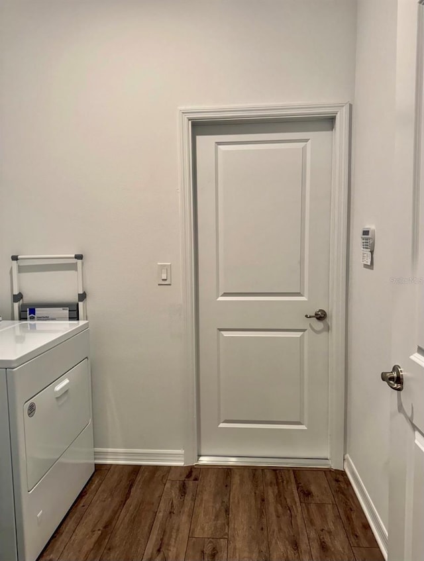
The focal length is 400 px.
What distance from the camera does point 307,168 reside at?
224 centimetres

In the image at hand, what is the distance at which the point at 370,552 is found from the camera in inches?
66.3

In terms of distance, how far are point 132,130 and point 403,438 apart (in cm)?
198

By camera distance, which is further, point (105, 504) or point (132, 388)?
point (132, 388)

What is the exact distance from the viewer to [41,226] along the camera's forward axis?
234 cm

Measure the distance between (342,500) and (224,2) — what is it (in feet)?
8.77

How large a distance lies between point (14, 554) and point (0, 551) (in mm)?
57

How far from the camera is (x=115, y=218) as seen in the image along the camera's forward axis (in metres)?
2.30

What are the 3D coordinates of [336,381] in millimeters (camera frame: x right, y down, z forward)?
(703, 571, 2250)

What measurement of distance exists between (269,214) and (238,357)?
0.86 m

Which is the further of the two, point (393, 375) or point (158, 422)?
point (158, 422)

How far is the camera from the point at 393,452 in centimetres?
116

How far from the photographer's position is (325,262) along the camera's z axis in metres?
2.27

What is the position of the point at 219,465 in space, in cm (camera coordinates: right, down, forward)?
(5, 109, 237)

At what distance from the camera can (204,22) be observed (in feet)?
7.06

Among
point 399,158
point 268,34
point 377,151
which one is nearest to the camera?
point 399,158

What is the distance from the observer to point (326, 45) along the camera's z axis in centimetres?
212

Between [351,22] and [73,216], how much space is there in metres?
1.84

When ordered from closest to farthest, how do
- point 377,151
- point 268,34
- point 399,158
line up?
point 399,158 → point 377,151 → point 268,34

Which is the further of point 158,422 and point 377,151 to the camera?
point 158,422

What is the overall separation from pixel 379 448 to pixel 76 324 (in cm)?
161

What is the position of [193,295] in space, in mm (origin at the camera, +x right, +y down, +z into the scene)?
(-108, 87, 2291)

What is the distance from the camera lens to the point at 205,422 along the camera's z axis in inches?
95.2
